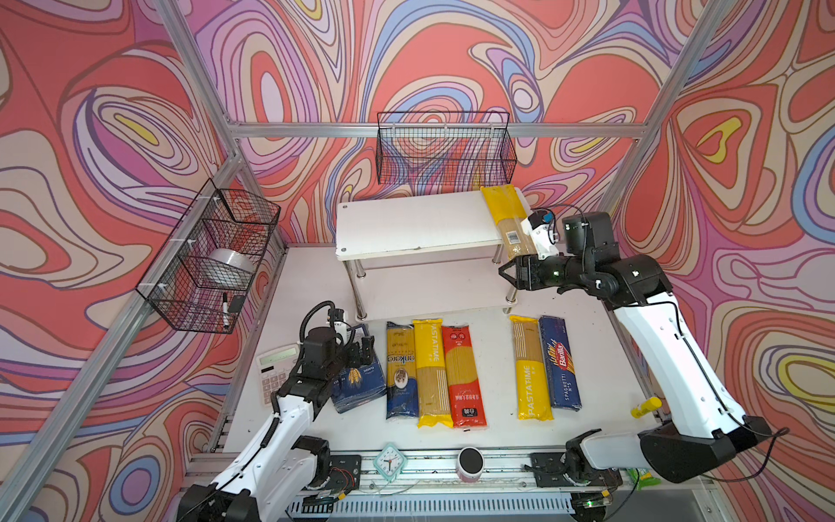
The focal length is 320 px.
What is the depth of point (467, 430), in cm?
81.0
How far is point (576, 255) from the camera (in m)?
0.531
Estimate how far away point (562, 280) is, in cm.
55.1
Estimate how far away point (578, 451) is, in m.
0.663
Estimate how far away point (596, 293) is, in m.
0.472
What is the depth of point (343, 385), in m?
0.820
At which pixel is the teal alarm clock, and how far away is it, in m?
(389, 462), 0.743 m
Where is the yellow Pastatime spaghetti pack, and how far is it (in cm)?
(433, 399), 83.6 cm
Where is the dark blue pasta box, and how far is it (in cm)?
(360, 384), 82.0 cm
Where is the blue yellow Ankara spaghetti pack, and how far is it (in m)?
(401, 386), 0.860 m
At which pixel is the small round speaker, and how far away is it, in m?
(470, 460), 0.721 m
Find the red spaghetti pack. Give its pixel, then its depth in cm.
(468, 411), 81.7 cm
